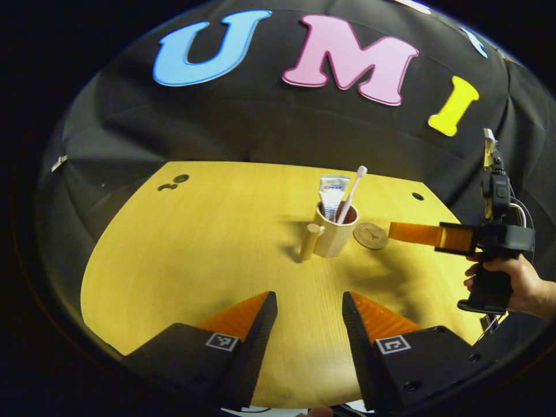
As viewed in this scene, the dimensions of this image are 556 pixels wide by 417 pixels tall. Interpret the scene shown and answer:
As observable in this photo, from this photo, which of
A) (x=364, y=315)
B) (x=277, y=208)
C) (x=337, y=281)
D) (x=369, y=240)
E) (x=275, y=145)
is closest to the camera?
(x=364, y=315)

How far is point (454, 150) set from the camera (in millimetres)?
457

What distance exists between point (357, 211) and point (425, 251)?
0.262 metres

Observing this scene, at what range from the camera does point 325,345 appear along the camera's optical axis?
203 mm

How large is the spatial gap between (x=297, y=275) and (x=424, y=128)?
657 millimetres

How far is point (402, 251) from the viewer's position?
357mm

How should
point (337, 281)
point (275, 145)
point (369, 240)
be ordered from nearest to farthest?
point (337, 281)
point (369, 240)
point (275, 145)

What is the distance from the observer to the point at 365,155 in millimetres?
580

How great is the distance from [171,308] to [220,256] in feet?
0.515

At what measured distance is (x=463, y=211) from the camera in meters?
0.587

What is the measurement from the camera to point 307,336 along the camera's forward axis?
21.7 cm

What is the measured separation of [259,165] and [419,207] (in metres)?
0.597

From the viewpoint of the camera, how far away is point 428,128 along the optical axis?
1.395 feet

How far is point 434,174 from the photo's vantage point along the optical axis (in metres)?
0.575

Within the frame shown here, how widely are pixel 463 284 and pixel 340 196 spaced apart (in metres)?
0.419

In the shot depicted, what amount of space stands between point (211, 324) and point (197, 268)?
248 millimetres

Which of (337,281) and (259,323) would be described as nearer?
(259,323)

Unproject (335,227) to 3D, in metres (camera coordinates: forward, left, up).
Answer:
(0.293, -0.094, -0.036)

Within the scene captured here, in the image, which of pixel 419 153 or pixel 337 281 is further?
pixel 419 153

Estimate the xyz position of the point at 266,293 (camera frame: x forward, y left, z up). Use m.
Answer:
(0.142, 0.012, -0.081)

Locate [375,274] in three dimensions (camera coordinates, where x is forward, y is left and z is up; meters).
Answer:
(0.310, -0.189, -0.152)

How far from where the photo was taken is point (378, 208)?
48.9 centimetres

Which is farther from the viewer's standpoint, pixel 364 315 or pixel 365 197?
pixel 365 197
